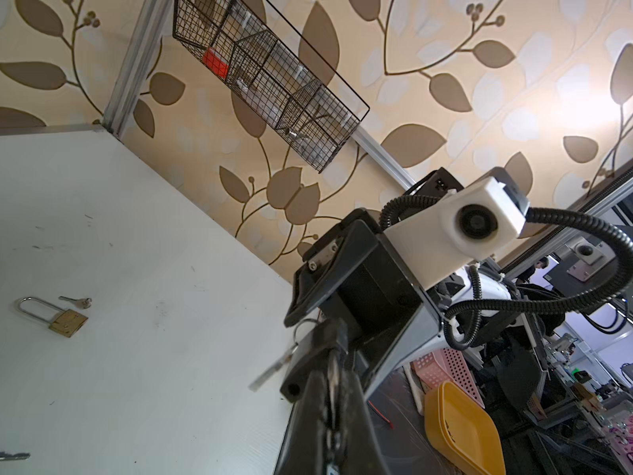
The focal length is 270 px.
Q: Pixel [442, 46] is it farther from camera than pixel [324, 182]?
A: no
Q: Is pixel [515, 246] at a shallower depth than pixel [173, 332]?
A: no
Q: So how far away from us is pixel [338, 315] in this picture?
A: 19.6cm
